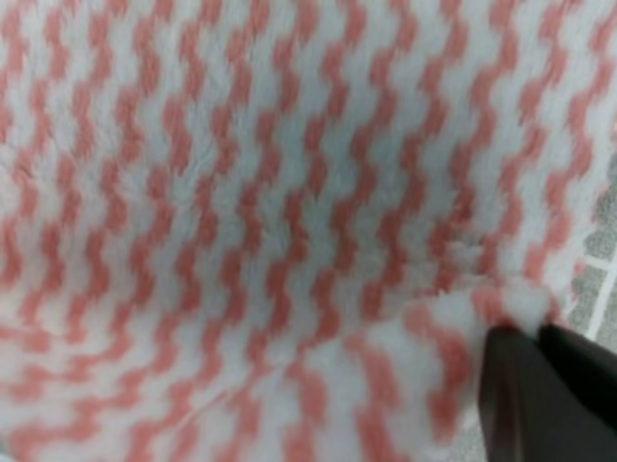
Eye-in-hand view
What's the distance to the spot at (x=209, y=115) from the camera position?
0.161 meters.
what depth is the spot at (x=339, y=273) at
0.160 meters.
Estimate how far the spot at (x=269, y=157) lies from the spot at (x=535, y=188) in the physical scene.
0.071 meters.
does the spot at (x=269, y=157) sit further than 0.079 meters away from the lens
Yes.
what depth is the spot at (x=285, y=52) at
0.161 meters.
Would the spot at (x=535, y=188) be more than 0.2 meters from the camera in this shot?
No.
